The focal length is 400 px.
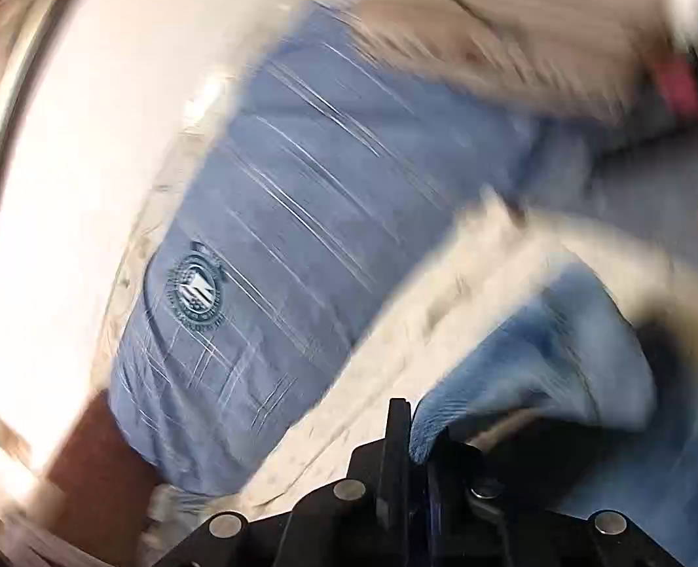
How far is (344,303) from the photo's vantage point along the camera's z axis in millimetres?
589

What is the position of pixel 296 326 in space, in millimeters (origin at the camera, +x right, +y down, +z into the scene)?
(-83, 66, 626)

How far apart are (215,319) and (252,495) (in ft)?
1.080

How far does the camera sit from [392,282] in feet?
1.825

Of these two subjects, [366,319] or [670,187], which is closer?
[670,187]

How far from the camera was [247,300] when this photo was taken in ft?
2.135

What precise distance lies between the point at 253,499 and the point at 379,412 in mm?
386

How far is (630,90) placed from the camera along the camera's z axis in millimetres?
271

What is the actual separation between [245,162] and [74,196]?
2.206ft

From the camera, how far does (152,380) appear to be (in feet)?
2.505

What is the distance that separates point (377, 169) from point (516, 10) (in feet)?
0.943

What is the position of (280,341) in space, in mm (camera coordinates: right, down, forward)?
(-111, 92, 642)

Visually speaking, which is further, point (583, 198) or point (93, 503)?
point (93, 503)

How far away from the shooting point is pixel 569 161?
39.9 cm

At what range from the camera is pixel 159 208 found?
88.7cm

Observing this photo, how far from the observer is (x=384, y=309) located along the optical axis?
0.566 metres

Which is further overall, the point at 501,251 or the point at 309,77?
the point at 309,77

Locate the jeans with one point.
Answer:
(541, 370)
